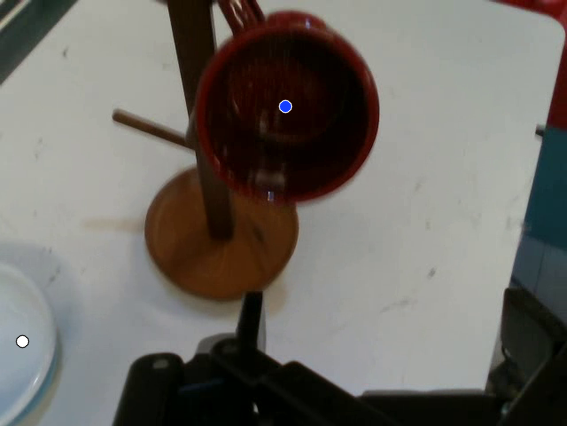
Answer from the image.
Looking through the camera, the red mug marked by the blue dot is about thirty-six centimetres away.
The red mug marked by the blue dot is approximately ten centimetres in width.
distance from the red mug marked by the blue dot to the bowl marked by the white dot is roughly thirty-one centimetres
